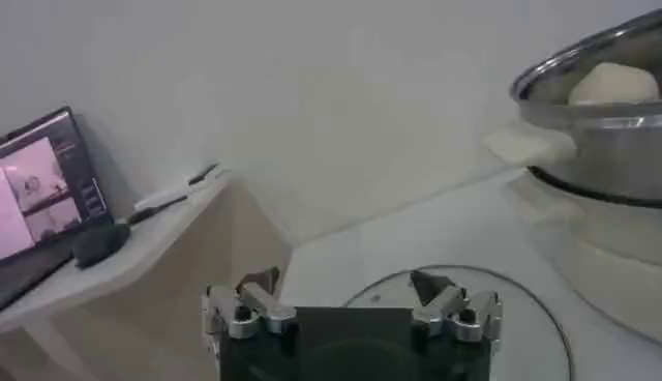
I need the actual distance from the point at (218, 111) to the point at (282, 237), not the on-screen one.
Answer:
approx. 29.4 centimetres
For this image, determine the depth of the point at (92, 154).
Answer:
approx. 70.3 centimetres
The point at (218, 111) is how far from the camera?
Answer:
approx. 65.8 centimetres
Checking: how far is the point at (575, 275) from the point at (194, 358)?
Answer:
approx. 88.9 centimetres
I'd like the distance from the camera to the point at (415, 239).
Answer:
approx. 57.9 centimetres
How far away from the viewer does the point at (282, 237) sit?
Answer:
approx. 75.1 centimetres
